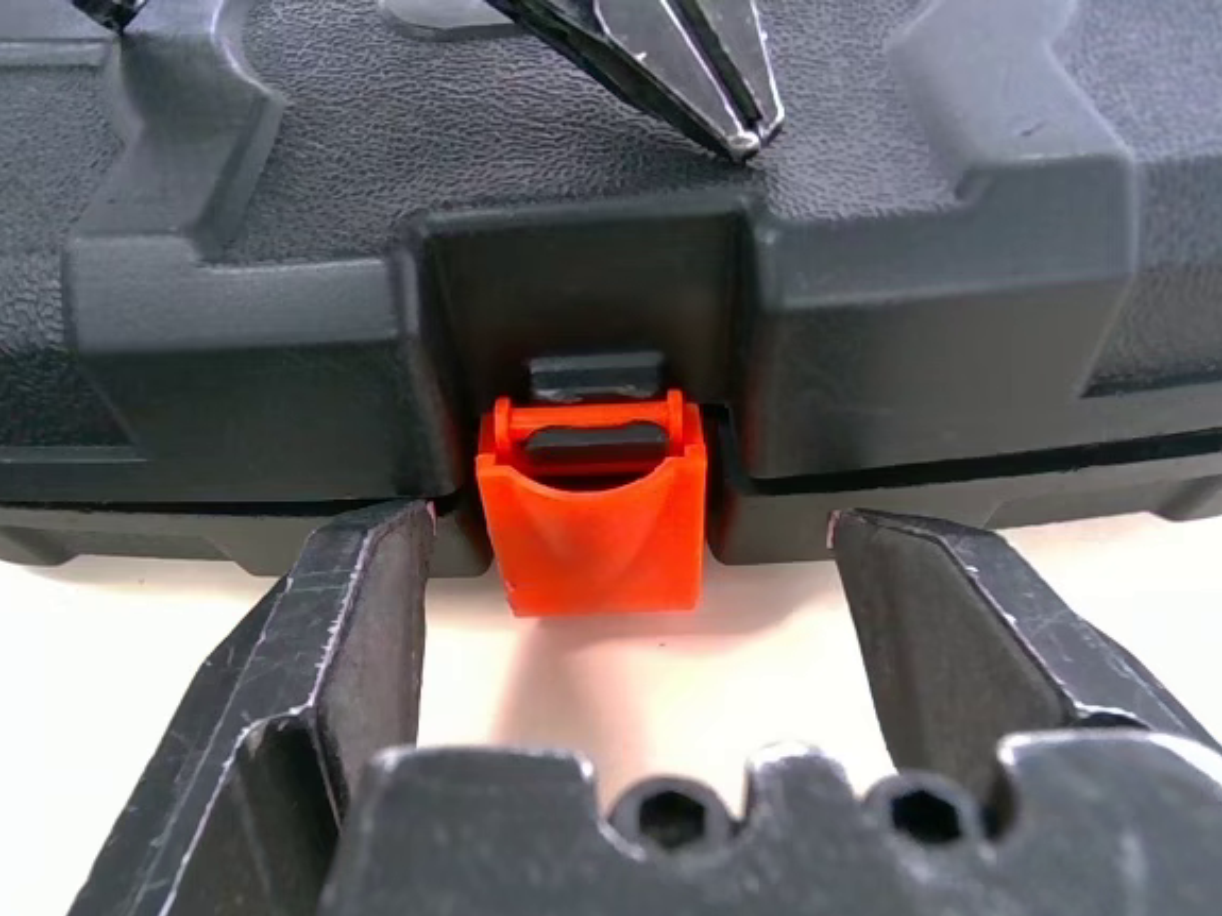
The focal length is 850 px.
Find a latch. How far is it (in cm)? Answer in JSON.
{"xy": [598, 513], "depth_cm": 10.2}
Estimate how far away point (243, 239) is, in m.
0.090
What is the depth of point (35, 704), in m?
0.136
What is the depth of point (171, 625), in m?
0.142
